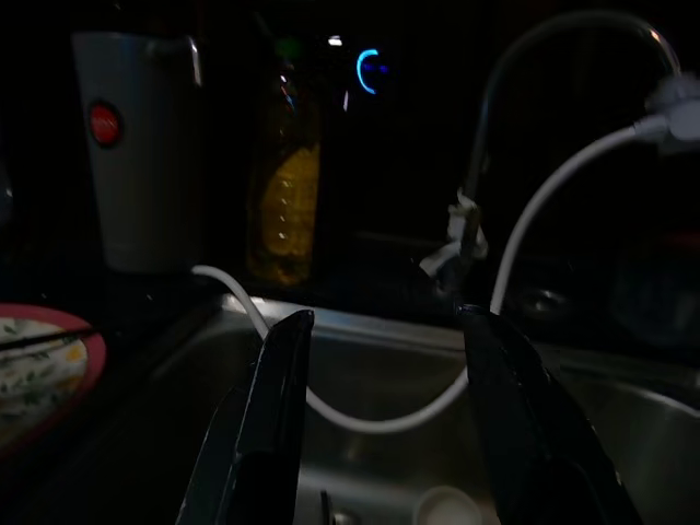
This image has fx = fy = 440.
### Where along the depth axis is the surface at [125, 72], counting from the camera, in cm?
around 40.8 cm

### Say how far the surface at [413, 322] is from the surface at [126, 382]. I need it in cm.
around 27.5 cm

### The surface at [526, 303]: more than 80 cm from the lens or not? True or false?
false

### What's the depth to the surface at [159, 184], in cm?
around 44.5 cm

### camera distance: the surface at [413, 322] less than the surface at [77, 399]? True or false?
false

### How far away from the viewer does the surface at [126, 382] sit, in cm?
around 33.4 cm

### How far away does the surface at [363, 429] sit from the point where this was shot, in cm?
around 43.2 cm

